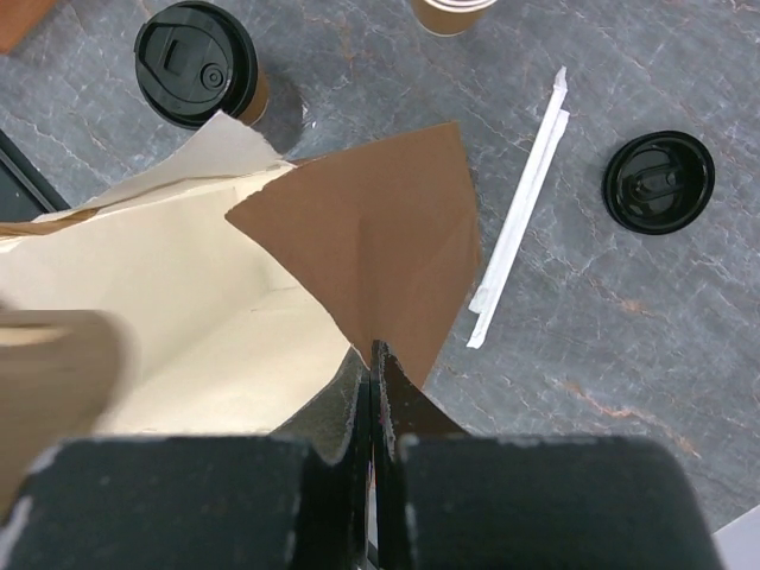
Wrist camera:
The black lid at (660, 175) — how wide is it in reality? 9.3 cm.
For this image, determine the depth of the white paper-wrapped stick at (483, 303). 45.4 cm.
